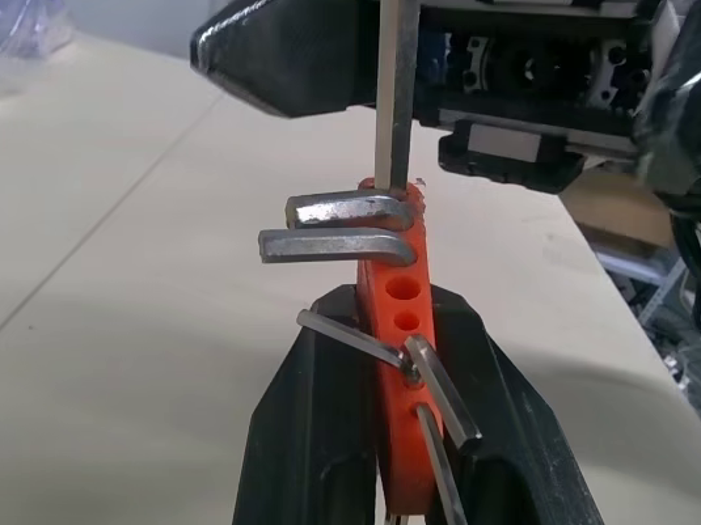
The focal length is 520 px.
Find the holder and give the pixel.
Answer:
(406,466)

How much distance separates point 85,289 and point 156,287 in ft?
0.116

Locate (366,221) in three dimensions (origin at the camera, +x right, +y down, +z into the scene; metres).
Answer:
(0.002, -0.006, 0.074)

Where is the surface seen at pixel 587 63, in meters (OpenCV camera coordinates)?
(0.055, -0.046, 0.119)

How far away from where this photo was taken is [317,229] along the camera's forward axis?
0.217ft

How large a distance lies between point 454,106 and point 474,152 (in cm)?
1.3

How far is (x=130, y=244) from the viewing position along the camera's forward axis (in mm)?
303

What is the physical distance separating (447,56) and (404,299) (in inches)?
3.18

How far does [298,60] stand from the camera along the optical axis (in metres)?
0.111

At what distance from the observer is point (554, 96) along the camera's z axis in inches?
4.80

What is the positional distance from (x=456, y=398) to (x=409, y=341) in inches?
0.40

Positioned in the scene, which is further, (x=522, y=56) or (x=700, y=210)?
(x=700, y=210)

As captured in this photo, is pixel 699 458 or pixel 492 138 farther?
pixel 699 458

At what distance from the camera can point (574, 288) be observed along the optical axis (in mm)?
405

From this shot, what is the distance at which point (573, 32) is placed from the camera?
0.370 feet

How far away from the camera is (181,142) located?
1.402 feet

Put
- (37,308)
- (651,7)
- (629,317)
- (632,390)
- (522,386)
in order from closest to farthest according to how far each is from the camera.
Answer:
(522,386)
(651,7)
(37,308)
(632,390)
(629,317)

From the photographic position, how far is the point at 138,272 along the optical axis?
0.927 feet

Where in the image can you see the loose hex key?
(396, 73)
